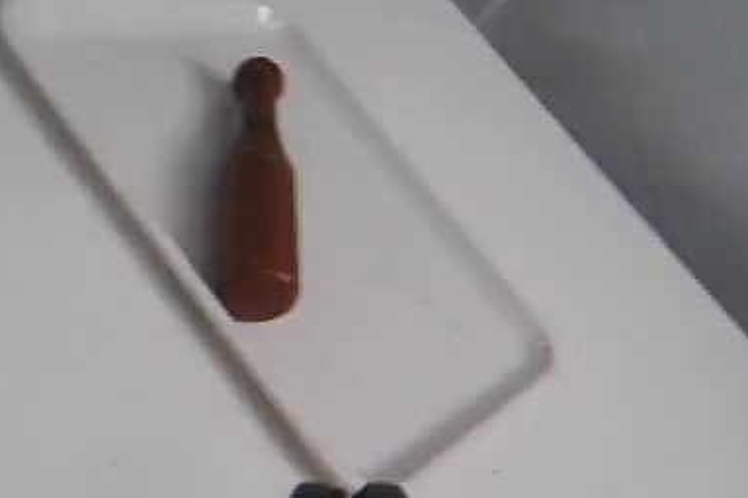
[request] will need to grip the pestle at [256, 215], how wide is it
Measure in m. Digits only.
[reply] 0.031
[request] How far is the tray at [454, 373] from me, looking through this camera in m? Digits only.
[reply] 0.433
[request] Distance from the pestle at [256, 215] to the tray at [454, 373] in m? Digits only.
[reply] 0.124
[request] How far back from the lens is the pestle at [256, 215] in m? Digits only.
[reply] 0.366
